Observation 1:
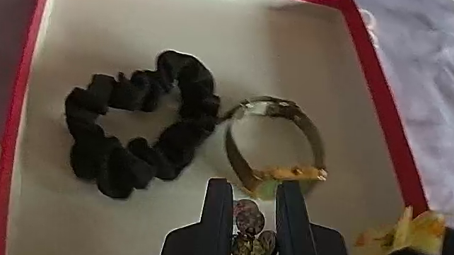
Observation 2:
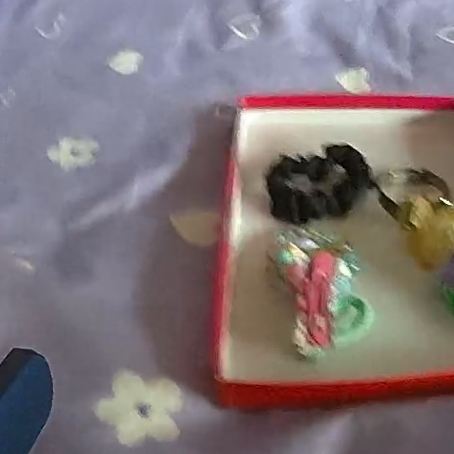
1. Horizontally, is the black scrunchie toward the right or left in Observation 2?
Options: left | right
right
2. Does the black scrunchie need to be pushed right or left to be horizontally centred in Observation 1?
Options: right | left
right
